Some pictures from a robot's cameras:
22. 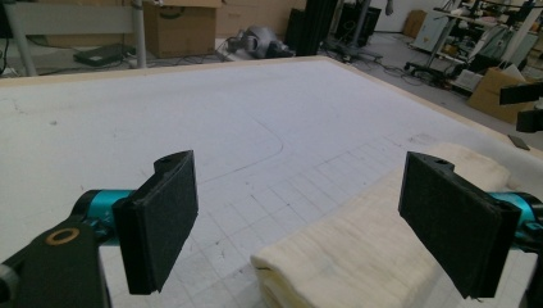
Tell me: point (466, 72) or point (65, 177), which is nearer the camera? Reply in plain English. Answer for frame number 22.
Measured from the camera, the closer of point (466, 72) and point (65, 177) is point (65, 177).

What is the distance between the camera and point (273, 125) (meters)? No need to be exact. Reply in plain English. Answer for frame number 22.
The depth of point (273, 125) is 0.33 m.

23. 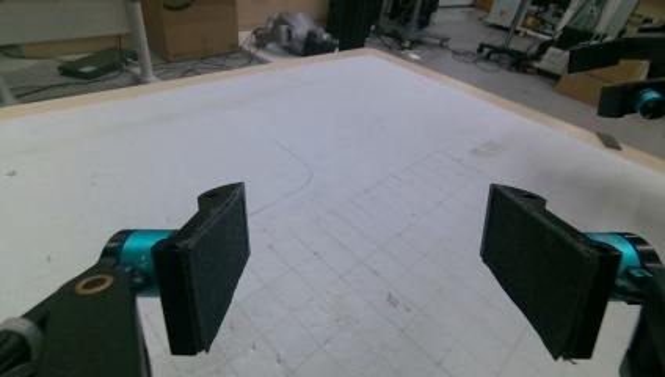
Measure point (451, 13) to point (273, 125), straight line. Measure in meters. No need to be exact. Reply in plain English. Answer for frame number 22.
The direct distance between point (451, 13) and point (273, 125) works out to 4.19 m.

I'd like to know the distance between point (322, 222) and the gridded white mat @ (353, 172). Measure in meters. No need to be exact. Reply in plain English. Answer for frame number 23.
Taking depth into account, point (322, 222) and the gridded white mat @ (353, 172) are 0.07 m apart.

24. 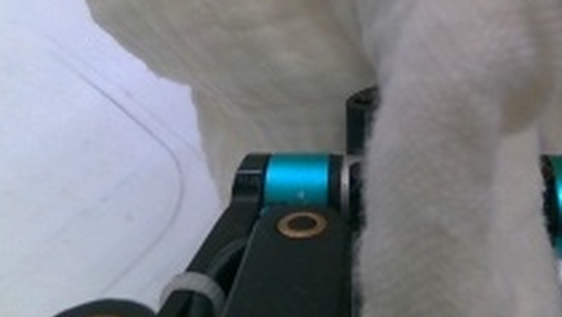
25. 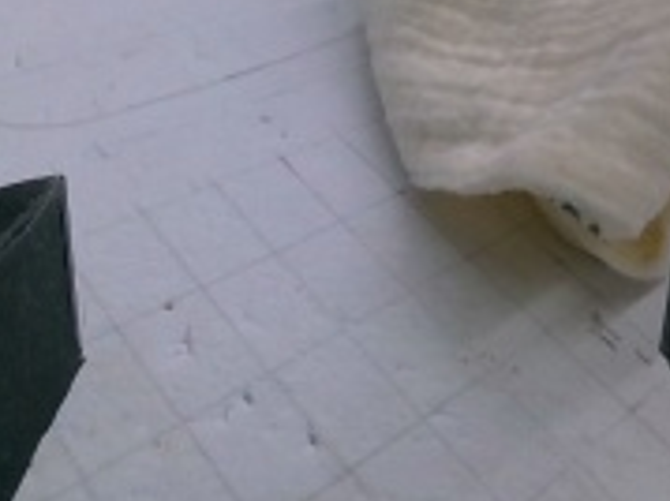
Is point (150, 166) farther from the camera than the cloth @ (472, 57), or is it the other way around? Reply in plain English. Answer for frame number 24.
Of point (150, 166) and the cloth @ (472, 57), the more distant from the viewpoint is point (150, 166).

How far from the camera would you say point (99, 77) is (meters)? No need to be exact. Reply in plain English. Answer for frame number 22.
The depth at point (99, 77) is 0.35 m.

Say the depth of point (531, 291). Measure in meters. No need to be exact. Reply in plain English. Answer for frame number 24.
The distance between the camera and point (531, 291) comes out to 0.06 m.

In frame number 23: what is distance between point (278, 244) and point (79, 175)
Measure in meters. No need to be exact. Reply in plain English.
The distance from point (278, 244) to point (79, 175) is 0.17 m.

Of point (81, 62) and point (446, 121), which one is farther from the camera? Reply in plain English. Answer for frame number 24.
Out of point (446, 121) and point (81, 62), the one further from the camera is point (81, 62).

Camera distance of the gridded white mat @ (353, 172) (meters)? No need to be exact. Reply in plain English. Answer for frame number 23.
From the lens, the gridded white mat @ (353, 172) is about 0.30 m away.

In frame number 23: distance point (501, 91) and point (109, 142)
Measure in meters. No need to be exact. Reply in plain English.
Straight-line distance, point (501, 91) to point (109, 142): 2.81 m.

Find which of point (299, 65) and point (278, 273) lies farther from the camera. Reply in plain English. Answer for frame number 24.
Ranking point (299, 65) and point (278, 273) by depth, the farther comes out as point (299, 65).

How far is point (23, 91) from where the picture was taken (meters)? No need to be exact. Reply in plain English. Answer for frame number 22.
The camera sees point (23, 91) at a depth of 0.29 m.

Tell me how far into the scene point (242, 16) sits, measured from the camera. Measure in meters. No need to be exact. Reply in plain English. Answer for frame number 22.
The camera is separated from point (242, 16) by 2.82 m.

